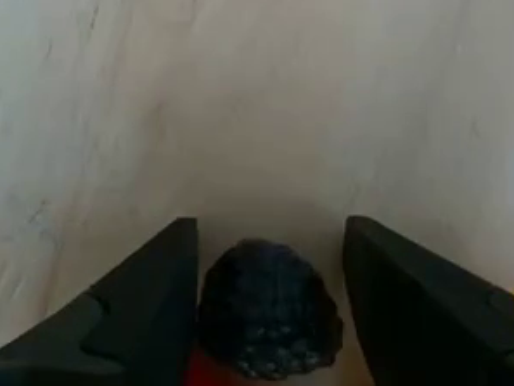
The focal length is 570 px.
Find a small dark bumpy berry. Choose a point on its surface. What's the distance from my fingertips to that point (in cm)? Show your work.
Where the fingertips would meet: pixel (282, 249), depth ~ 10.9 cm
Small dark bumpy berry: pixel (269, 319), depth ~ 9.5 cm
Forward = object depth - fingertip depth = 9.5 - 10.9 = -1.4 cm
Right of the fingertips ~ -0.4 cm
Down from the fingertips ~ 0.9 cm
Straight-line distance = sqrt(forward**2 + right**2 + down**2) = sqrt((-1.4)**2 + (-0.4)**2 + 0.9**2) = 1.7 cm
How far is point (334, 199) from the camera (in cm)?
10.9
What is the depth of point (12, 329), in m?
0.107
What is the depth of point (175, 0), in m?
0.109
